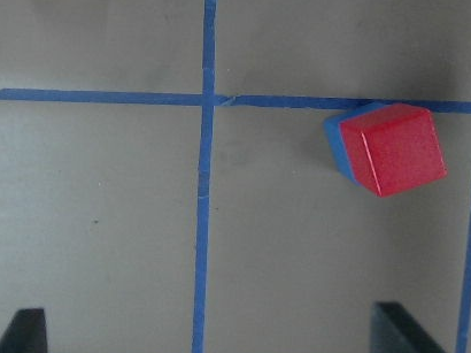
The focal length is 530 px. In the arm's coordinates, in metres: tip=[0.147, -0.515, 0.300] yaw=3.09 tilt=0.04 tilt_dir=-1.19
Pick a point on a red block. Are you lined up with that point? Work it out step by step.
Red block: pixel (391, 142)
Where the gripper would land: (186, 171)
Error right in the image: about 0.139 m
Error up in the image: about 0.032 m
Image right, in the arm's axes = (cos(yaw), sin(yaw)) = (cos(3.09), sin(3.09)) = (-0.999, 0.052)
Image up, in the arm's axes = (-sin(yaw), cos(yaw)) = (-0.052, -0.999)
Move = error right * image right + error up * image up = 0.139 * (-0.999, 0.052) + 0.032 * (-0.052, -0.999) = (-0.141, -0.025) m
Target = tip + move = (0.147, -0.515) + (-0.141, -0.025) = (0.006, -0.540) m
Distance to move = sqrt((-0.141)^2 + (-0.025)^2) = 0.143 m
Lined up (within 0.02 m)? 0.143 >= 0.02, so no
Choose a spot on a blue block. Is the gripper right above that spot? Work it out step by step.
Blue block: pixel (332, 123)
Where the gripper would land: (186, 171)
Error right in the image: about 0.119 m
Error up in the image: about 0.041 m
Image right, in the arm's axes = (cos(yaw), sin(yaw)) = (cos(3.09), sin(3.09)) = (-0.999, 0.052)
Image up, in the arm's axes = (-sin(yaw), cos(yaw)) = (-0.052, -0.999)
Move = error right * image right + error up * image up = 0.119 * (-0.999, 0.052) + 0.041 * (-0.052, -0.999) = (-0.121, -0.035) m
Target = tip + move = (0.147, -0.515) + (-0.121, -0.035) = (0.026, -0.550) m
Distance to move = sqrt((-0.121)^2 + (-0.035)^2) = 0.126 m
Lined up (within 0.02 m)? 0.126 >= 0.02, so no
